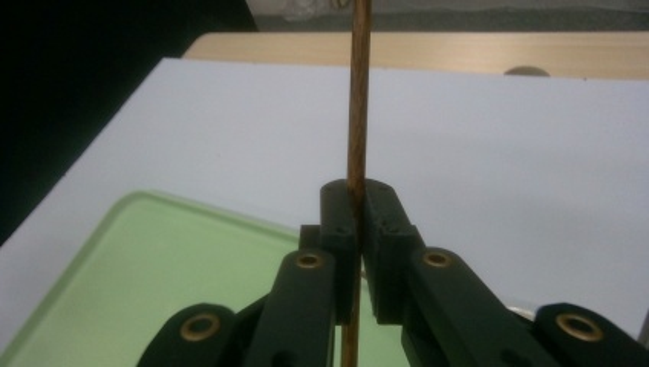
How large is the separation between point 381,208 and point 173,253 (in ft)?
1.050

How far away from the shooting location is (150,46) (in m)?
1.072

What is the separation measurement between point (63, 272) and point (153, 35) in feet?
3.196

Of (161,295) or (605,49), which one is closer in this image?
(161,295)

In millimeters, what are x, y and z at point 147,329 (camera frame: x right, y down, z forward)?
(-163, 136, 306)

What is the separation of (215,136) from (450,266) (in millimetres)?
412

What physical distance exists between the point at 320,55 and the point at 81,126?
0.715 metres

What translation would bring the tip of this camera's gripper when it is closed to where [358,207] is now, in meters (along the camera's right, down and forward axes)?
(0.001, 0.000, -0.018)

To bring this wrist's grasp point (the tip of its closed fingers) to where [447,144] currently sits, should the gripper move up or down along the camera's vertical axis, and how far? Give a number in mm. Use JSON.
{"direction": "up", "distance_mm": 46}

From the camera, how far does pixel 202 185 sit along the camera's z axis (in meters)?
0.392

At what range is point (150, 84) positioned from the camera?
1.816ft

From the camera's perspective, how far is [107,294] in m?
0.340

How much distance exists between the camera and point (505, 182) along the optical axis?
0.294 metres

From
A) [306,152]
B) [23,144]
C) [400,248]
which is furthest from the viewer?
[23,144]

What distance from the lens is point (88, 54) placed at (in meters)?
0.882

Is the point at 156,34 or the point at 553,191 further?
the point at 156,34

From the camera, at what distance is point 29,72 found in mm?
766

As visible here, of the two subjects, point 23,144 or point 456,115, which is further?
point 23,144

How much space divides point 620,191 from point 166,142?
0.497 m

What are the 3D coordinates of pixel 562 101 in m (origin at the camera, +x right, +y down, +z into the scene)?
(0.237, -0.081, 0.327)

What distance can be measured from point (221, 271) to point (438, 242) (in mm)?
202

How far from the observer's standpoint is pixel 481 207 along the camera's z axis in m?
0.288

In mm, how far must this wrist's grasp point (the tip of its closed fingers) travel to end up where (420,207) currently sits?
208

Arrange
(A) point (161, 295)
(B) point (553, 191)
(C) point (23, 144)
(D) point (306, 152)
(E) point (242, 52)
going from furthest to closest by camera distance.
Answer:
(C) point (23, 144) > (E) point (242, 52) > (D) point (306, 152) > (A) point (161, 295) > (B) point (553, 191)

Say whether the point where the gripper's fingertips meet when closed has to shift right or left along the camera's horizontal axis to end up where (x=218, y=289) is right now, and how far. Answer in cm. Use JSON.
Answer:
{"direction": "left", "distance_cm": 10.7}

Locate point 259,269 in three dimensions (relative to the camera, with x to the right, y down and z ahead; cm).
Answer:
(-6.0, 8.0, 30.9)

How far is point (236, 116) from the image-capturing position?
0.445 metres
